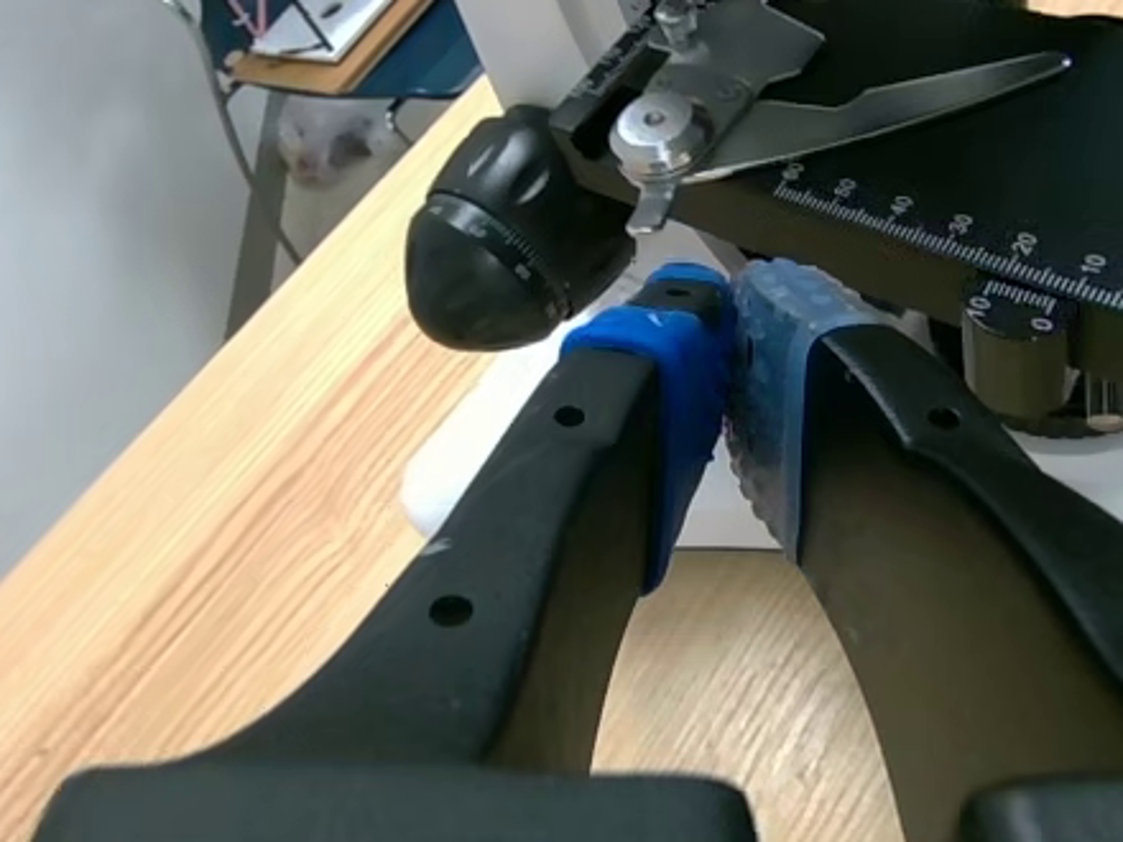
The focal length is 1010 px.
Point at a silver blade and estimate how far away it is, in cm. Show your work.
Pixel: (777, 133)
Endpoints: (718, 145), (1063, 53)
Apparent span = √((1063 - 718)² + (145 - 53)²) = 357 px
Real span ≈ 5.8 cm
Distance = focal length · real span / apparent span = 1010 · 5.8 / 357 = 16.4 cm
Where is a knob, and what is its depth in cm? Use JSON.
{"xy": [511, 243], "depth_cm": 24.4}
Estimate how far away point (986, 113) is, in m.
0.160
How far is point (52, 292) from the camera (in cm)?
119.1
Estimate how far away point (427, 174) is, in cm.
50.0
